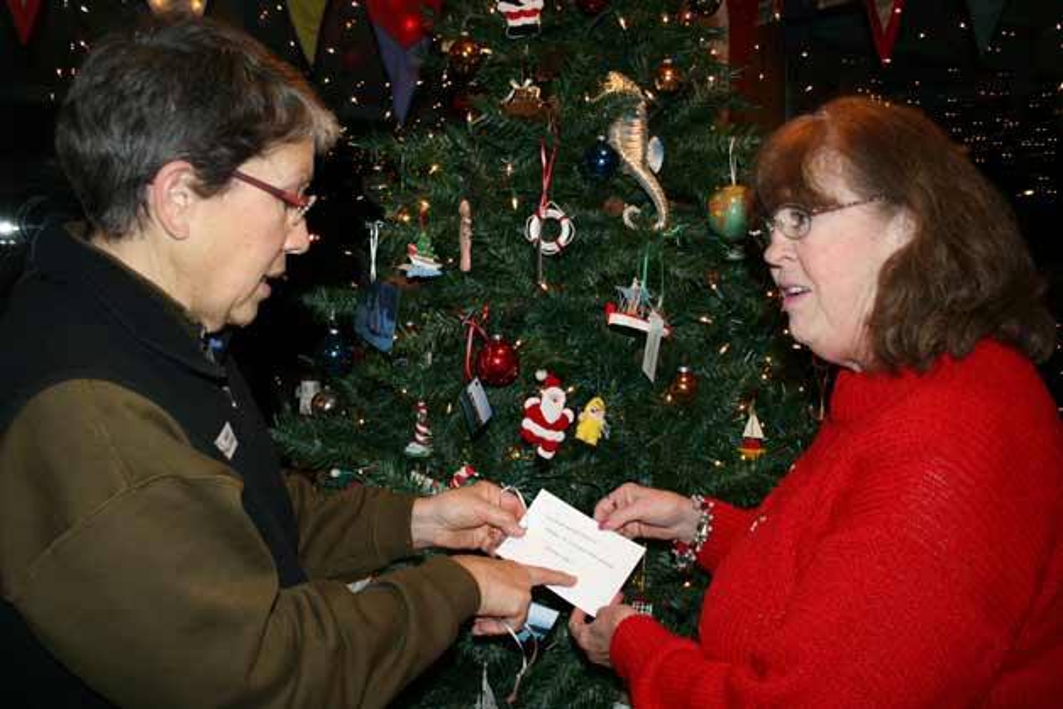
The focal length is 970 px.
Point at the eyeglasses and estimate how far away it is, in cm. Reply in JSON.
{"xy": [803, 217], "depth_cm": 77.1}
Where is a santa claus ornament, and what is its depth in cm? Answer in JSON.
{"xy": [545, 417], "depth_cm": 96.3}
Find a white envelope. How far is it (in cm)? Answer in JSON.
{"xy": [574, 552], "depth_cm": 86.6}
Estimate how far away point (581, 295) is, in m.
1.00
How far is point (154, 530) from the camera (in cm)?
58.6
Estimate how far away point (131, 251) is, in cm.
69.2
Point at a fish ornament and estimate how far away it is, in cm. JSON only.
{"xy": [635, 149], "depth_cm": 98.9}
